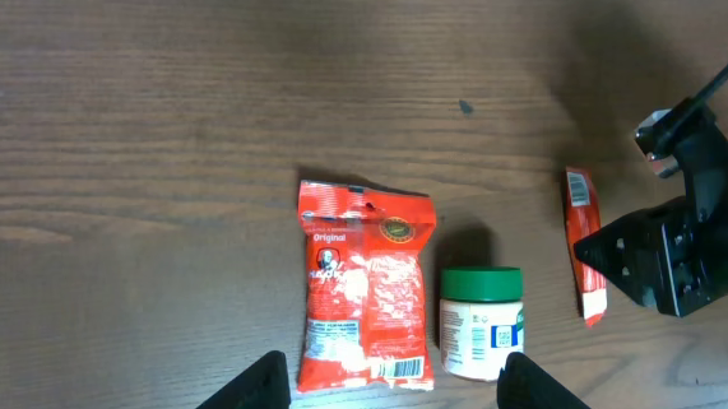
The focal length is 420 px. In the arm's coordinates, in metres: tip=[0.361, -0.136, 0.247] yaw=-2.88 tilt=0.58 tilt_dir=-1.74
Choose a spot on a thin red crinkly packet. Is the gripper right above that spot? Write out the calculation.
Thin red crinkly packet: at (369, 227)
Where the gripper would land: (309, 291)
Error right in the picture ≈ 0.045 m
Error up in the picture ≈ 0.050 m
Picture right, in the arm's axes = (cos(yaw), sin(yaw)) = (cos(-2.88), sin(-2.88)) = (-0.966, -0.259)
Picture up, in the arm's axes = (-sin(yaw), cos(yaw)) = (0.259, -0.966)
Move = error right * picture right + error up * picture up = 0.045 * (-0.966, -0.259) + 0.050 * (0.259, -0.966) = (-0.031, -0.060) m
Goal = tip + move = (0.361, -0.136) + (-0.031, -0.060) = (0.330, -0.196) m
Distance to move = sqrt((-0.031)^2 + (-0.060)^2) = 0.068 m
Lined up (within 0.02 m)? 0.068 >= 0.02, so no
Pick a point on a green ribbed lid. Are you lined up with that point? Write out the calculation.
Green ribbed lid: at (487, 284)
Where the gripper would land: (309, 291)
Error right in the picture ≈ 0.130 m
Error up in the picture ≈ 0.007 m
Picture right, in the arm's axes = (cos(yaw), sin(yaw)) = (cos(-2.88), sin(-2.88)) = (-0.966, -0.259)
Picture up, in the arm's axes = (-sin(yaw), cos(yaw)) = (0.259, -0.966)
Move = error right * picture right + error up * picture up = 0.130 * (-0.966, -0.259) + 0.007 * (0.259, -0.966) = (-0.124, -0.040) m
Goal = tip + move = (0.361, -0.136) + (-0.124, -0.040) = (0.237, -0.176) m
Distance to move = sqrt((-0.124)^2 + (-0.040)^2) = 0.130 m
Lined up (within 0.02 m)? 0.130 >= 0.02, so no
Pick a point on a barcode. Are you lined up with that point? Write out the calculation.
Barcode: at (579, 190)
Where the gripper would land: (309, 291)
Error right in the picture ≈ 0.254 m
Error up in the picture ≈ 0.091 m
Picture right, in the arm's axes = (cos(yaw), sin(yaw)) = (cos(-2.88), sin(-2.88)) = (-0.966, -0.259)
Picture up, in the arm's axes = (-sin(yaw), cos(yaw)) = (0.259, -0.966)
Move = error right * picture right + error up * picture up = 0.254 * (-0.966, -0.259) + 0.091 * (0.259, -0.966) = (-0.222, -0.154) m
Goal = tip + move = (0.361, -0.136) + (-0.222, -0.154) = (0.139, -0.290) m
Distance to move = sqrt((-0.222)^2 + (-0.154)^2) = 0.270 m
Lined up (within 0.02 m)? 0.270 >= 0.02, so no
